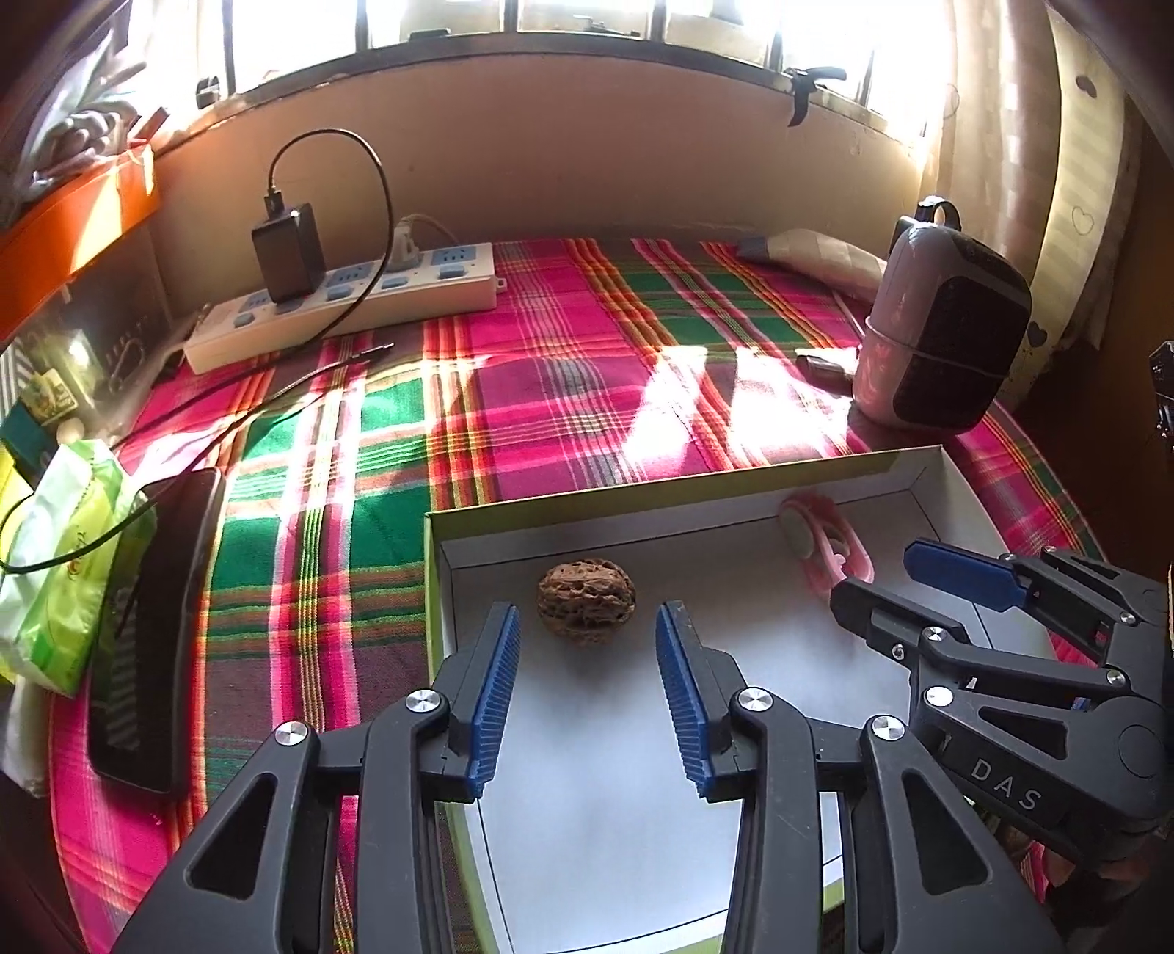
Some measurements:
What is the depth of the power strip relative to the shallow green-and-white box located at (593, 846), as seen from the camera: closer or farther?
farther
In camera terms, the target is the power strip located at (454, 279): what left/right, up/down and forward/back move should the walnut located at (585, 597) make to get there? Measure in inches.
3.4 inches left; 6.9 inches up; 5.3 inches forward
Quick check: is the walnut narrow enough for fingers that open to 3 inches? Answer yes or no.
yes
